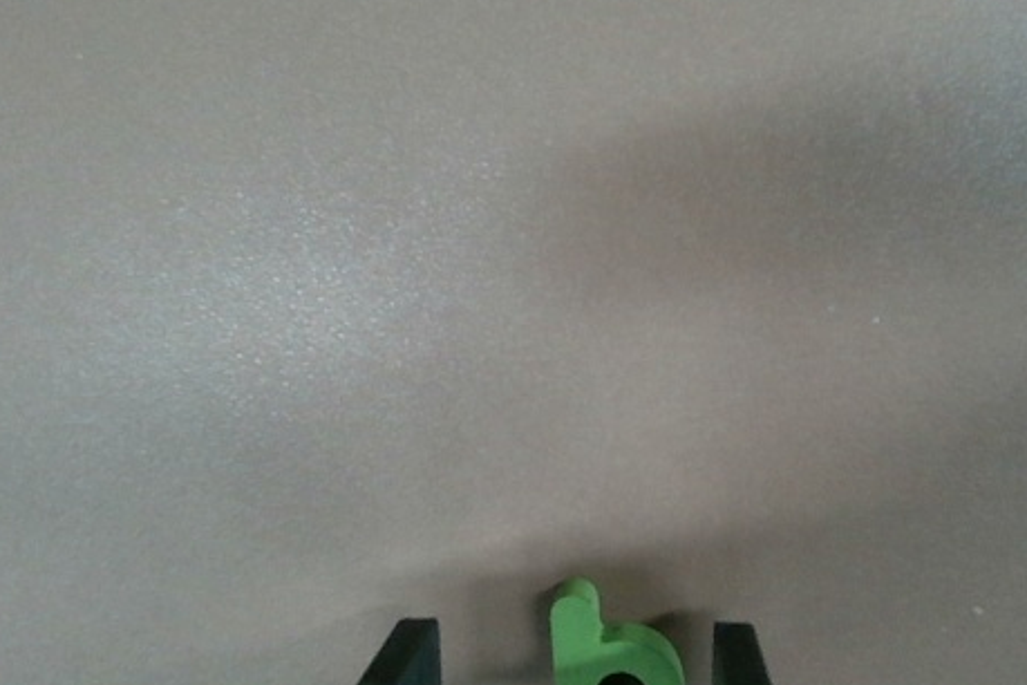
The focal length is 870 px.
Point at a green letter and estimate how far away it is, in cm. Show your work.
Position in the image: (611, 670)
Edges: (554, 672), (681, 661)
Size in the image = sqrt((681 - 554)**2 + (672 - 661)**2) = 127 px
Actual size ~ 2.4 cm
Depth = focal length * actual size / size in the image = 870 * 2.4 / 127 = 16.4 cm
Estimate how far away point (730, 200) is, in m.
0.155
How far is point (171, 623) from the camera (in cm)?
17.3
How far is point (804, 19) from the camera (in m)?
0.149
